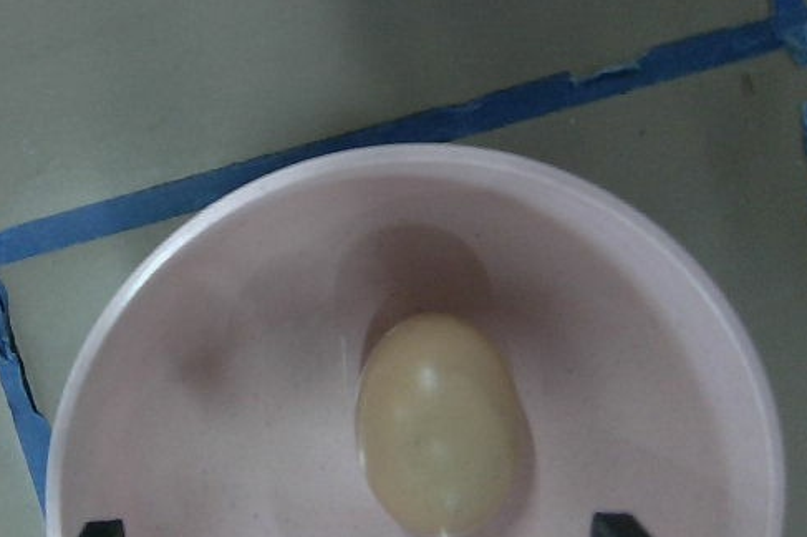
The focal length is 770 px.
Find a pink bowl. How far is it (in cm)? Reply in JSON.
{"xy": [224, 408], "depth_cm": 20.7}
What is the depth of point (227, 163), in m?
0.214
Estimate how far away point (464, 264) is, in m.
0.201
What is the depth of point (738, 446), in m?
0.161
